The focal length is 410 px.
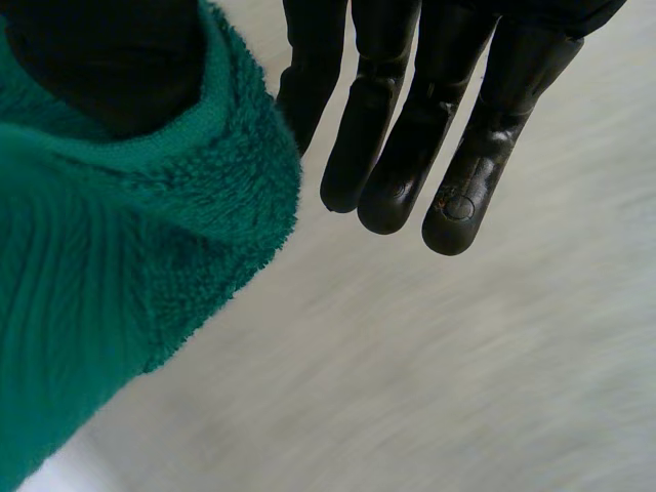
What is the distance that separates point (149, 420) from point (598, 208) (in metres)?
0.686

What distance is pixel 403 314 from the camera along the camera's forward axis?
1.822 feet

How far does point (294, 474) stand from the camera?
0.541m

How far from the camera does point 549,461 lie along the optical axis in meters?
0.559

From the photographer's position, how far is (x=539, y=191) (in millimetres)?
568

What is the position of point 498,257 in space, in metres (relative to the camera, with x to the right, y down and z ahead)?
(0.244, 0.021, 0.563)

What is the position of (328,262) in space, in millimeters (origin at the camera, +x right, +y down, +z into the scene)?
(6, 28, 552)

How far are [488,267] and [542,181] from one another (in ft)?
0.475

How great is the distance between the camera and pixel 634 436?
0.561m

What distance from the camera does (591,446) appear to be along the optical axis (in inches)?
22.08

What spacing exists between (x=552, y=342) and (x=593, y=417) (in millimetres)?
120

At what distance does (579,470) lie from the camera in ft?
1.837

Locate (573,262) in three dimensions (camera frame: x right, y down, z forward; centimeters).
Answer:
(35.2, 2.9, 56.7)

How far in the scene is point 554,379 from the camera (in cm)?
56.1

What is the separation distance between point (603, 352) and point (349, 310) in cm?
36.6

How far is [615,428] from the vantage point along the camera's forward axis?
1.843ft

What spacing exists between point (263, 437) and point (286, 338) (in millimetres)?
135

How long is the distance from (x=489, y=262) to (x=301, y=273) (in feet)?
0.858
